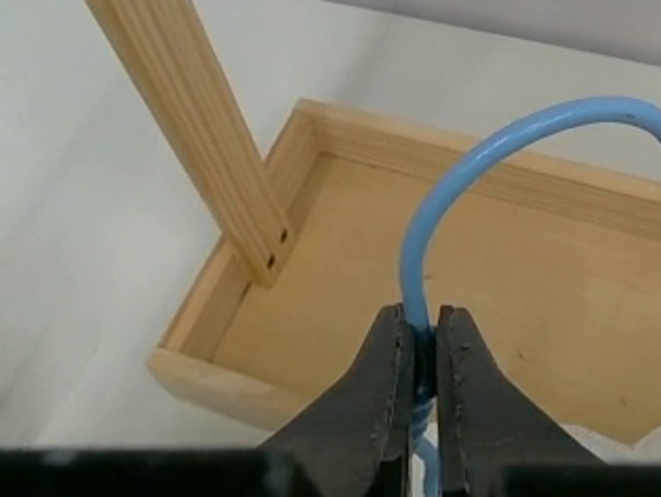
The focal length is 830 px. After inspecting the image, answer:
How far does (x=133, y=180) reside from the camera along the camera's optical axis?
27.35 inches

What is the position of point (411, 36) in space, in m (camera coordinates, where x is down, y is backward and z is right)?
(-0.191, -0.729, 0.067)

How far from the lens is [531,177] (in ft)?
1.922

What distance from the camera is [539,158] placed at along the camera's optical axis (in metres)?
0.582

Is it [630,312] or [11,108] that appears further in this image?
[11,108]

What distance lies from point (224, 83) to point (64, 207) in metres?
0.262

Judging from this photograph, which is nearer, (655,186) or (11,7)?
(655,186)

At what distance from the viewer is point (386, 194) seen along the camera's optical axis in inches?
25.41

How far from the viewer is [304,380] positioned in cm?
57.8

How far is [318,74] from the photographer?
0.722 metres

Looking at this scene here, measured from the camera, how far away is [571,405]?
0.538 meters

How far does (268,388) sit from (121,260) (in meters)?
0.180

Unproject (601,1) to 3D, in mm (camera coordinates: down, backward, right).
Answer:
(-202, -649, 213)

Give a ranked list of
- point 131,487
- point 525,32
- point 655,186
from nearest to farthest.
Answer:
1. point 131,487
2. point 655,186
3. point 525,32

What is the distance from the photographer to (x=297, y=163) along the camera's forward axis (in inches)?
25.49

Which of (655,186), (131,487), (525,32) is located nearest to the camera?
(131,487)

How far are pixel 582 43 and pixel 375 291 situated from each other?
0.288 metres

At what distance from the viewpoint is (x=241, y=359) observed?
0.594 metres

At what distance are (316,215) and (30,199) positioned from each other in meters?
0.235

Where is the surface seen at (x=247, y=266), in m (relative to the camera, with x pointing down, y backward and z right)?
(0.008, -0.605, -0.062)

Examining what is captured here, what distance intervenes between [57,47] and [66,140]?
0.114 m

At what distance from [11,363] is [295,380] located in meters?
0.205

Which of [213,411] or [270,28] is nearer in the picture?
[213,411]
